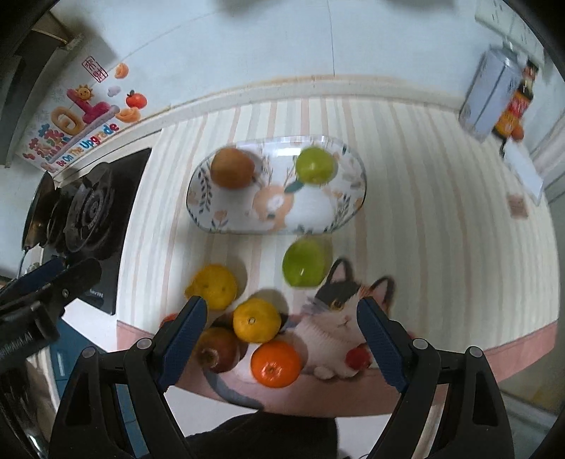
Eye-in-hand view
(1) What's the distance to the green apple at column 315, row 165 from the camera position? Give it in millimeters. No need to be exact. Answer in a sentence.
Solution: Looking through the camera, the green apple at column 315, row 165 is about 275 mm away.
(2) Could you work out the distance between the green apple at column 315, row 165 and the lemon at column 213, row 287? Give it in millimeters. No need to be exact. Answer in a sentence.
Solution: Measured in 3D, the distance from the green apple at column 315, row 165 to the lemon at column 213, row 287 is 202 mm.
(3) Which one is less deep in the scene, the oval patterned plate at column 314, row 212 or the brown fruit at column 217, row 350? Answer in a sentence.
Solution: From the camera's viewpoint, the closer of the oval patterned plate at column 314, row 212 and the brown fruit at column 217, row 350 is the brown fruit.
(4) how far away is the yellow citrus at column 256, row 320 from the camera in this shot
Give it in millimeters. No need to be exact. Answer in a sentence.
Solution: The distance from the camera to the yellow citrus at column 256, row 320 is 241 mm.
